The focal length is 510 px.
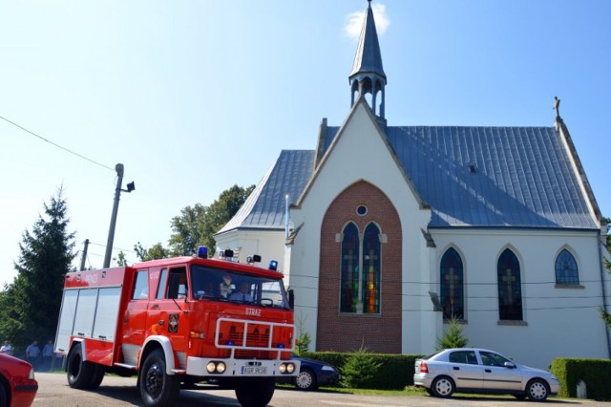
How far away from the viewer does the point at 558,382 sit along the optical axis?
15.4 m

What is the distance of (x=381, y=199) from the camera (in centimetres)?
2575

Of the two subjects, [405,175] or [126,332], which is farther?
[405,175]

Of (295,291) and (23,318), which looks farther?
(23,318)

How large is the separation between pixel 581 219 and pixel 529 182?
3509 millimetres

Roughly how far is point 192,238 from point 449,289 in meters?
34.1

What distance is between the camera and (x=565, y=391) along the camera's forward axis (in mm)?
18016

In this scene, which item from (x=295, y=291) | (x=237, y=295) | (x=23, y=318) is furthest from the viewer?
(x=23, y=318)

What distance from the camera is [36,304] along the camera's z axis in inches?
1164

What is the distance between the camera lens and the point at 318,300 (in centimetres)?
2480

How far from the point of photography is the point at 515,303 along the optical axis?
25984mm

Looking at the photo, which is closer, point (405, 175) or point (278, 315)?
point (278, 315)

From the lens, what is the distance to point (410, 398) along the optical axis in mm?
14391

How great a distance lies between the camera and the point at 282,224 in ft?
93.6

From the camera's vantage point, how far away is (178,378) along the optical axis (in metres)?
8.76

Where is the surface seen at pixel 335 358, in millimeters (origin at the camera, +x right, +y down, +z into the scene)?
(1218, 6282, 20656)

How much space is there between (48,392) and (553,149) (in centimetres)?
2915

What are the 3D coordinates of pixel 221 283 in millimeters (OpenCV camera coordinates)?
(-1568, 1480, 9469)

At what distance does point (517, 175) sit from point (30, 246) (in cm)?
2923

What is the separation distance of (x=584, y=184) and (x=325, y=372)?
1972 cm

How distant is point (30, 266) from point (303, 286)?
17.1 meters

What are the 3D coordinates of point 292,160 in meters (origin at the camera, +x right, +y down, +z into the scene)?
(-0.83, -2.74, 32.94)

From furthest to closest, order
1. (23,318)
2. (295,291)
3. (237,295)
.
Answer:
(23,318), (295,291), (237,295)
